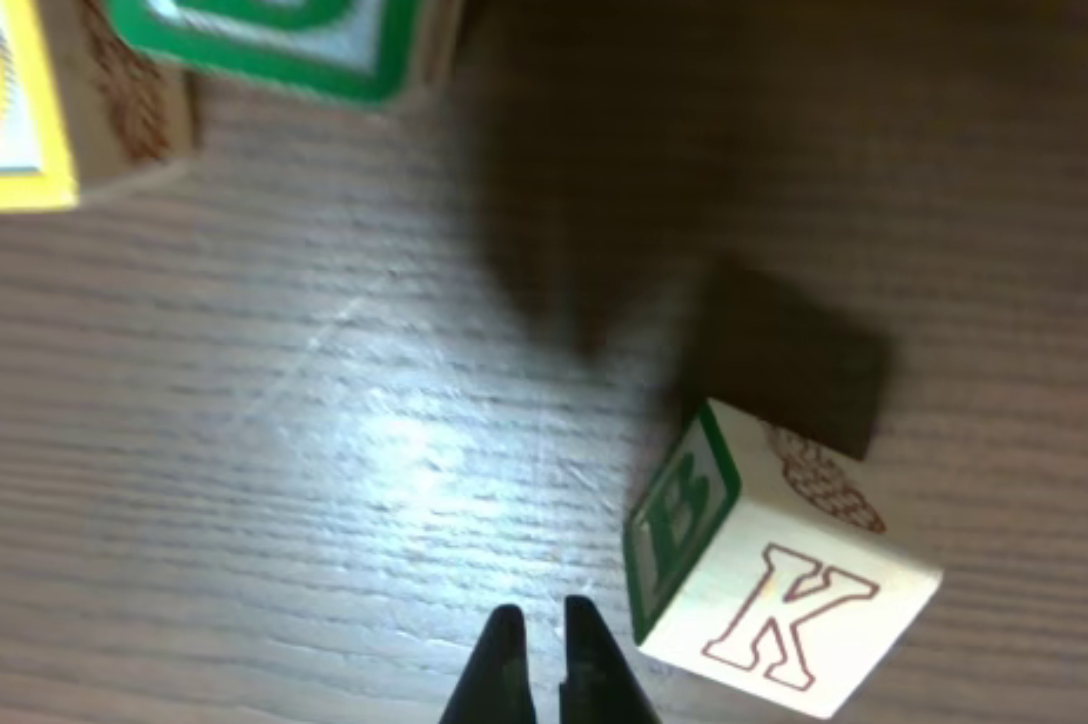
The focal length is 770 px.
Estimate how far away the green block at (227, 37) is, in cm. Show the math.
Real span ≈ 2.9 cm
Edge pixels: (123, 37), (419, 37)
Span in pixels = 419 − 123 = 296 px
Distance = focal length × real span / span in pixels = 770 × 2.9 / 296 = 7.5 cm
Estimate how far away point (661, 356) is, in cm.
11.8
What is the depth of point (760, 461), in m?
0.10
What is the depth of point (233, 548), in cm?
13.6
